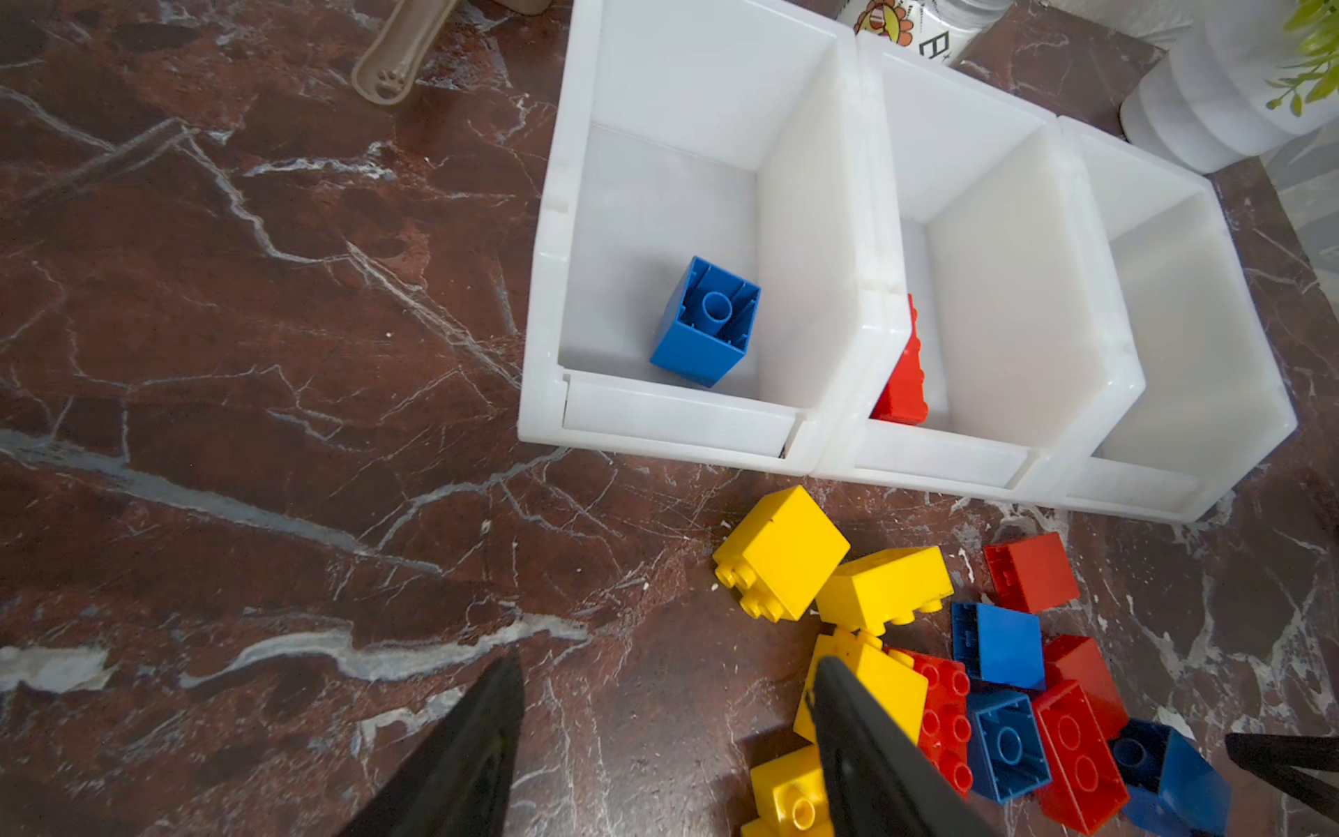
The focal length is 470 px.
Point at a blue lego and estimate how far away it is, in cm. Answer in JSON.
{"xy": [704, 329], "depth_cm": 19.5}
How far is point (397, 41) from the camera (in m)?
0.21
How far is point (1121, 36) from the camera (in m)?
0.48
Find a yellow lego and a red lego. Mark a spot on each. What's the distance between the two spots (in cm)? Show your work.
Yellow lego: at (778, 556), depth ≈ 18.4 cm
Red lego: at (1029, 565), depth ≈ 24.1 cm
Gap in the image plane ≈ 14.3 cm
Depth gap = 24.1 - 18.4 = 5.7 cm
Total distance = sqrt(gap in the image plane^2 + depth gap^2) = sqrt(14.3^2 + 5.7^2) = 15.4 cm
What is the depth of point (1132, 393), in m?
0.20
